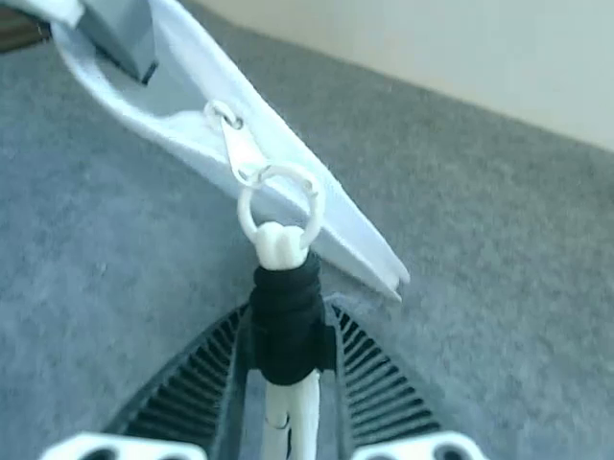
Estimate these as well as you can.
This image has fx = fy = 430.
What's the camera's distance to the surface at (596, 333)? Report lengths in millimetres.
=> approx. 268 mm
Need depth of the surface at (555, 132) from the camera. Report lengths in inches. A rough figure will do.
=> approx. 16 in
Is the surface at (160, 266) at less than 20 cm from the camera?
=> no
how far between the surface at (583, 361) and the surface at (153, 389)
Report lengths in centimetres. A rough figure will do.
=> approx. 26 cm
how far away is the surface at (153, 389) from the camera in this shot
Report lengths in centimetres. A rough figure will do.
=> approx. 9 cm
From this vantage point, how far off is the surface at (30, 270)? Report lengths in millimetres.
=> approx. 287 mm
